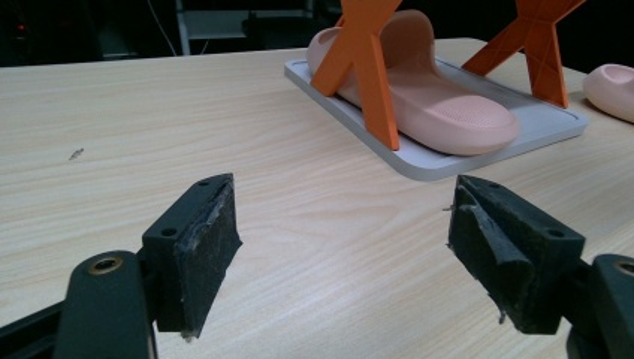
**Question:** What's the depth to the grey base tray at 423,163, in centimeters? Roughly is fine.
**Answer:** 25

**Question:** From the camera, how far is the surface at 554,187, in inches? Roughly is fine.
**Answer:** 10

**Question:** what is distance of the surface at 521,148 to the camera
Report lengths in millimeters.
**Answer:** 287

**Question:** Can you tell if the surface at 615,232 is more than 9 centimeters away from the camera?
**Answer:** Yes.

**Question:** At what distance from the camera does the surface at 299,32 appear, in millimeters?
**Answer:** 1394

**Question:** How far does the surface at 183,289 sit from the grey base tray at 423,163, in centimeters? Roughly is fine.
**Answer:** 21

